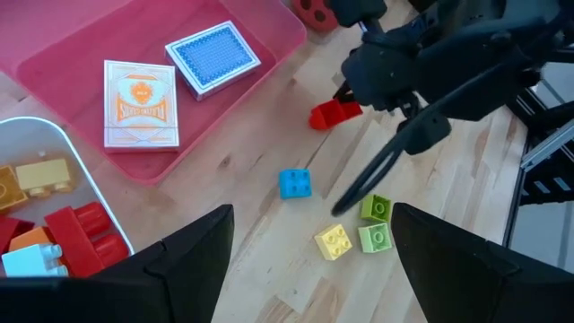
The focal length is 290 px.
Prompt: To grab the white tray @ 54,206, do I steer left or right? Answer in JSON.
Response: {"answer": "left"}

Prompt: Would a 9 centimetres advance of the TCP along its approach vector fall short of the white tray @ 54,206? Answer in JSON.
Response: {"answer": true}

